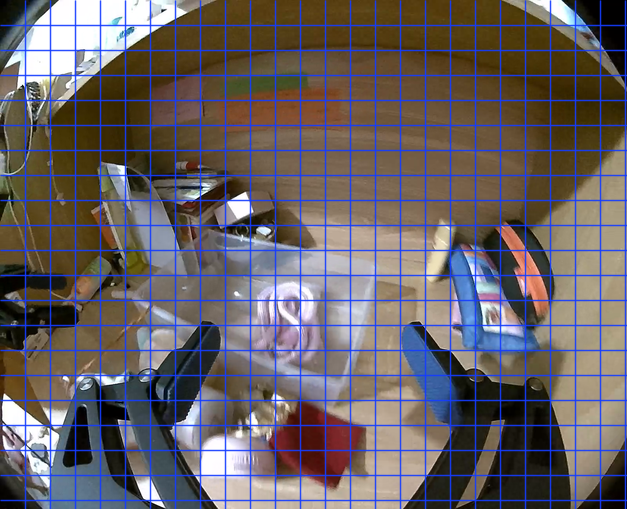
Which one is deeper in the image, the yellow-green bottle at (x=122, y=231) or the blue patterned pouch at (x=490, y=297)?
the yellow-green bottle
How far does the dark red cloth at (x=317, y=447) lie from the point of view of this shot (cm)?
15.7 cm
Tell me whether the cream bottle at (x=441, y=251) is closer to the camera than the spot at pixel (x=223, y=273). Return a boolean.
true
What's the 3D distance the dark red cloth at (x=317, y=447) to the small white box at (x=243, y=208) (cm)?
31.0 cm
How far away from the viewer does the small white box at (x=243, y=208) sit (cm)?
33.7 cm
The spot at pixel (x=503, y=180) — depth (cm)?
26.1 cm
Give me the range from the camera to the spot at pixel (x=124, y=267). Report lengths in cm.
37.3 cm
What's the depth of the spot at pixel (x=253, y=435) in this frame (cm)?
14.5 cm
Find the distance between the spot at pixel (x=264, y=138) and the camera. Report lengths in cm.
33.6 cm
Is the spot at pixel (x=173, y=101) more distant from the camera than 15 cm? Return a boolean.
true
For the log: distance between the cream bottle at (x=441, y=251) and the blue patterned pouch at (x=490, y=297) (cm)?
10.4 cm
